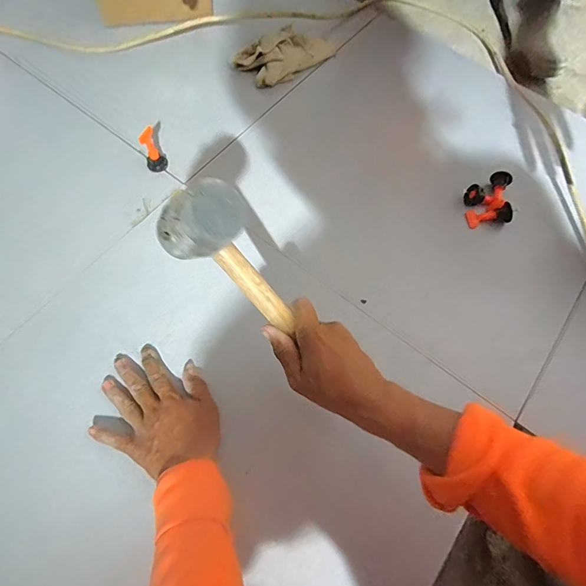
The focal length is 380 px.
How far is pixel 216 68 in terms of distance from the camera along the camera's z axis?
731 millimetres

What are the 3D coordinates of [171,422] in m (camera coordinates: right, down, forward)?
(-0.141, 0.151, 0.441)

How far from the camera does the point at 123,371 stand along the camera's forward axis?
485 mm

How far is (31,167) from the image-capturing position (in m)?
0.652

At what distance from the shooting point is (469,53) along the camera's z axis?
2.758 ft

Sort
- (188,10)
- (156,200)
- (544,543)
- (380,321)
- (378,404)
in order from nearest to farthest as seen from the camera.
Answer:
(544,543) → (378,404) → (380,321) → (156,200) → (188,10)

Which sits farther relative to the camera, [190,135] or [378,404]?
[190,135]

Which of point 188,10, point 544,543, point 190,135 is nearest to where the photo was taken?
point 544,543

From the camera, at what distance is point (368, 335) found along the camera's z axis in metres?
0.539

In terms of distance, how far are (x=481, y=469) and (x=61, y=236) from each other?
646 mm

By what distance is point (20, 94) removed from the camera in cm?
70.2

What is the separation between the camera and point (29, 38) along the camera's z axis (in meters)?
0.744

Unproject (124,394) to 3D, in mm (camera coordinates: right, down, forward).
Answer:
(-214, 129, 481)

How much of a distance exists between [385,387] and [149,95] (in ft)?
2.285

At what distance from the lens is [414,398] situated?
0.371 metres

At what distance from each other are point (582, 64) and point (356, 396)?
0.980 metres

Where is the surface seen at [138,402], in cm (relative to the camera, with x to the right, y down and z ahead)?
(-19.4, 13.8, 47.4)

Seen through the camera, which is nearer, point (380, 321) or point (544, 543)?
point (544, 543)

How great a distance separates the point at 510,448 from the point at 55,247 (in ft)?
2.140

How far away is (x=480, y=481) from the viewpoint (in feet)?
0.981

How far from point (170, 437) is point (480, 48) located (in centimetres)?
98.8

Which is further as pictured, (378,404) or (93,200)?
(93,200)

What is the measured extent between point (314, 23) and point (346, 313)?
0.619m
